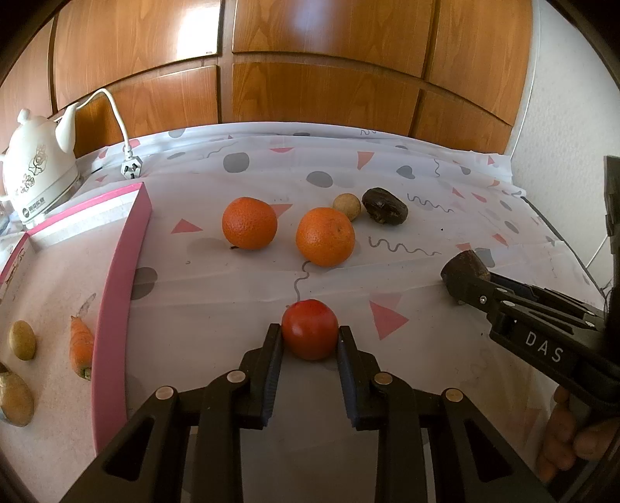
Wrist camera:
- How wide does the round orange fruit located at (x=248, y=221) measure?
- I'd put it at 3.8 centimetres.
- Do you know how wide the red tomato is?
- I'd estimate 2.7 centimetres.
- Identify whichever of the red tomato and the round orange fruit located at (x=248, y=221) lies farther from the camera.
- That's the round orange fruit.
